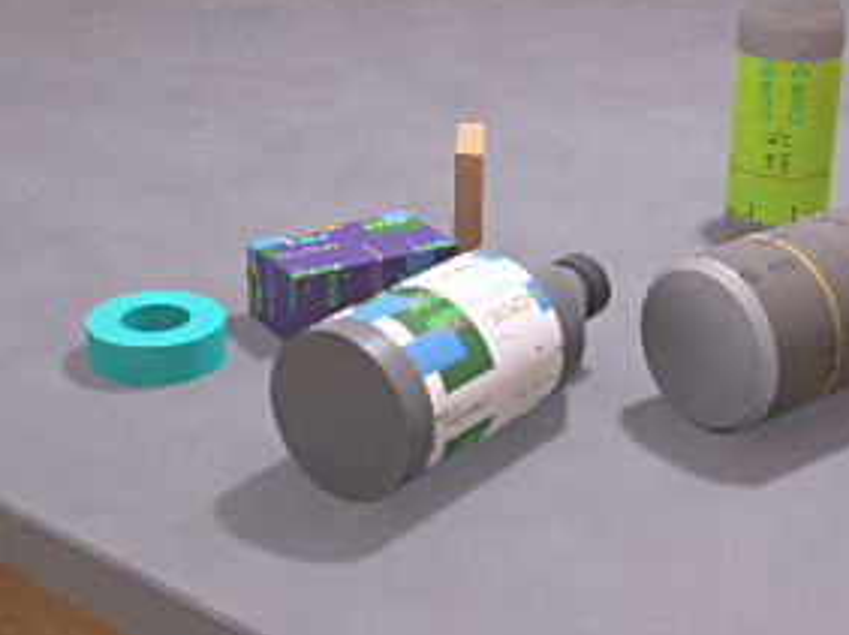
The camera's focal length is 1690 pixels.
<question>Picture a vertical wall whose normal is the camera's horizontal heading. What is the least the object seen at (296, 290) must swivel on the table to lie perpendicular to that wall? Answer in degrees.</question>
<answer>approx. 59 degrees</answer>
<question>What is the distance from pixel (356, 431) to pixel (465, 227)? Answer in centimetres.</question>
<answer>approx. 22.2 cm</answer>
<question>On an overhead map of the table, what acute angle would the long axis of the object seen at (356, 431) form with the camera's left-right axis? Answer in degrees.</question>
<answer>approx. 52 degrees</answer>
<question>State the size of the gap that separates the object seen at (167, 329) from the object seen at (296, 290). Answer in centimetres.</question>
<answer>approx. 2.5 cm</answer>
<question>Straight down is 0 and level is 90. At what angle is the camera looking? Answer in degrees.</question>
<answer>approx. 66 degrees</answer>
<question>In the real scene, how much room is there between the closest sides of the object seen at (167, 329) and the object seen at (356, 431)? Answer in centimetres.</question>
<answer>approx. 8.2 cm</answer>
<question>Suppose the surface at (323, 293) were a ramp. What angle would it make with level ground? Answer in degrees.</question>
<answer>approx. 90 degrees</answer>
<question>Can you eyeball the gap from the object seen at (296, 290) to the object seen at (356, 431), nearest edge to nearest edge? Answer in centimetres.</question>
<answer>approx. 5.3 cm</answer>
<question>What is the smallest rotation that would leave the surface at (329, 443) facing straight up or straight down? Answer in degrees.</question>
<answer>approx. 90 degrees</answer>
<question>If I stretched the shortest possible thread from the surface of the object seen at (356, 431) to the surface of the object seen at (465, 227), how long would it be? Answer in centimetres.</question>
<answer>approx. 7.8 cm</answer>
